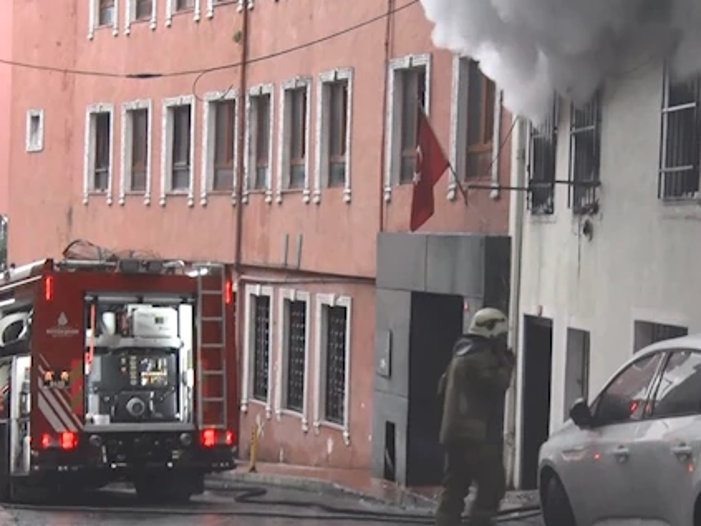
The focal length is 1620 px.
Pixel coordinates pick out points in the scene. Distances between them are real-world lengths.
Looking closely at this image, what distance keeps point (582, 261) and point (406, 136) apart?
20.5 feet

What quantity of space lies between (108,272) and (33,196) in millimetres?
20235

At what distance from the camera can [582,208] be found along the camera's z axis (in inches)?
704

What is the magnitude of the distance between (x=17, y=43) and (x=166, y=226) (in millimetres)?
7657

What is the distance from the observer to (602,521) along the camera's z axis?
10269 millimetres

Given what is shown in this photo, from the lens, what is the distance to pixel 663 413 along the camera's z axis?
9388mm

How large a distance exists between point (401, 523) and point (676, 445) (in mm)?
6906

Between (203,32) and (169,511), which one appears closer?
(169,511)

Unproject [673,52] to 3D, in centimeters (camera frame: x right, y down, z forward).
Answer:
(308, -201, 1556)

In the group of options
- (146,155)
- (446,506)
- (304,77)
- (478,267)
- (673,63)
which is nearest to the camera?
(446,506)

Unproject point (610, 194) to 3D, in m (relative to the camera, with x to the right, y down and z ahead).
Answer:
(2.74, -0.72, 17.16)

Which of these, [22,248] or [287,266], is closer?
[287,266]

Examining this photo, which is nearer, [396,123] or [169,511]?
[169,511]

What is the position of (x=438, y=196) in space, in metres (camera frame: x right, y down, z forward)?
(1.20, -0.91, 22.20)

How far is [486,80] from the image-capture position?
2124 centimetres

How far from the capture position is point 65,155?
36.1 m

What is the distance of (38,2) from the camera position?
36478 mm

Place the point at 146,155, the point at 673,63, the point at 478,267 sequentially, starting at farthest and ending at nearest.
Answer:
1. the point at 146,155
2. the point at 478,267
3. the point at 673,63

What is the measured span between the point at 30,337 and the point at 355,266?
26.7 feet

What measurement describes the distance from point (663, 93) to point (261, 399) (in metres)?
14.5

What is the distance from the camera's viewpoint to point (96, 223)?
35.2m

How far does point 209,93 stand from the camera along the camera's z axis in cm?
3043

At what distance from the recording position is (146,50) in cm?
3270
